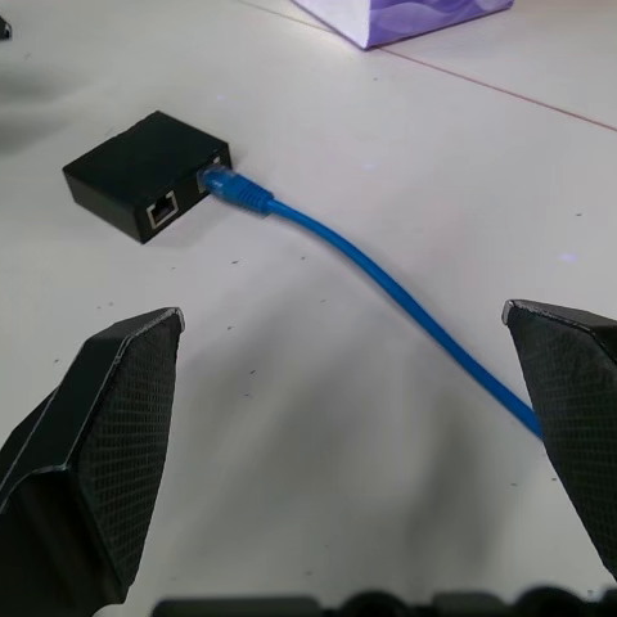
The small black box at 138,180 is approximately 5.7 cm in width.
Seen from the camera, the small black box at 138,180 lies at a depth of 19.8 cm.
